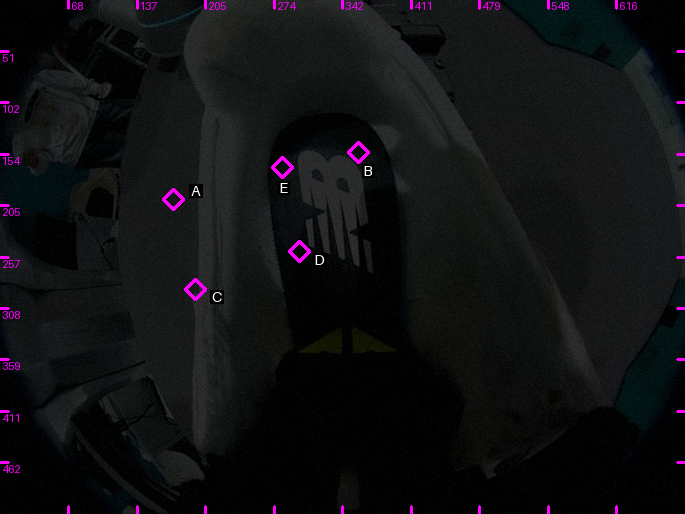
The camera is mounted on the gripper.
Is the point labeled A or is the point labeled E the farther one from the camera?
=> the point labeled A
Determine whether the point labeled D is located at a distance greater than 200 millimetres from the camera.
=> no
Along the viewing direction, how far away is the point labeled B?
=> 94 millimetres
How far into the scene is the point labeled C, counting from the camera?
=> 163 millimetres
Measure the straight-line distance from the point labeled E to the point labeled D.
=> 40 millimetres
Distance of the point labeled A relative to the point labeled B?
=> 194 millimetres
